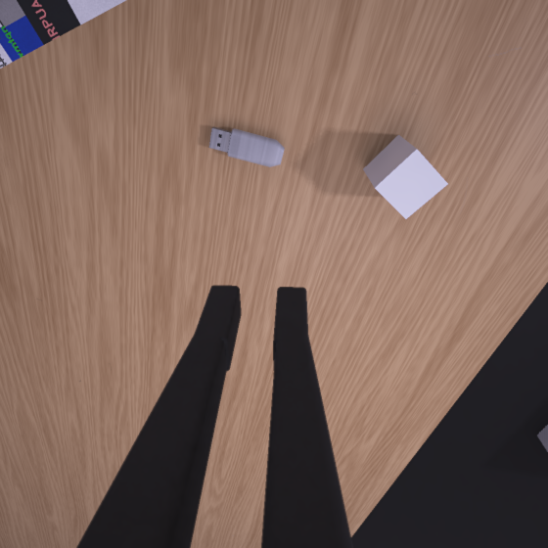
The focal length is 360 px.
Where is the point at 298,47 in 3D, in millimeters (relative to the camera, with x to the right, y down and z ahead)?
(14, -124, 195)

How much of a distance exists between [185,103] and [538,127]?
21.2 centimetres

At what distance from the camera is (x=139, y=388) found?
1.158 ft

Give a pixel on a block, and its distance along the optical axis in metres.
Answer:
(404, 176), 0.196 metres

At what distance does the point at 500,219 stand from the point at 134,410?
0.374 metres

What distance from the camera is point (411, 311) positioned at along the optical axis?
0.291 metres

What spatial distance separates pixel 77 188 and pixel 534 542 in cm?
260.1

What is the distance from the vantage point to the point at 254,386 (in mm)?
345

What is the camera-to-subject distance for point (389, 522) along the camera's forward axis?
175.7 cm

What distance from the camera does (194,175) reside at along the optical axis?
236mm

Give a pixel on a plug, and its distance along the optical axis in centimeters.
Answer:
(247, 146), 21.6 centimeters

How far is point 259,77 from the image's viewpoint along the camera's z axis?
204 mm

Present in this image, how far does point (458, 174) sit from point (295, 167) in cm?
10.6

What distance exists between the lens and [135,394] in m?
0.358

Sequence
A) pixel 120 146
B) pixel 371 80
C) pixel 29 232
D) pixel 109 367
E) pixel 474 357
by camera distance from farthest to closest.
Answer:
pixel 109 367 > pixel 474 357 > pixel 29 232 > pixel 120 146 > pixel 371 80

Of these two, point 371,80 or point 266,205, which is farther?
point 266,205

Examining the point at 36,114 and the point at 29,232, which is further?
the point at 29,232

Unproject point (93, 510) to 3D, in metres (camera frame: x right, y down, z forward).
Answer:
(-0.250, 0.328, 0.493)

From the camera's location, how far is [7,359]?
0.336m
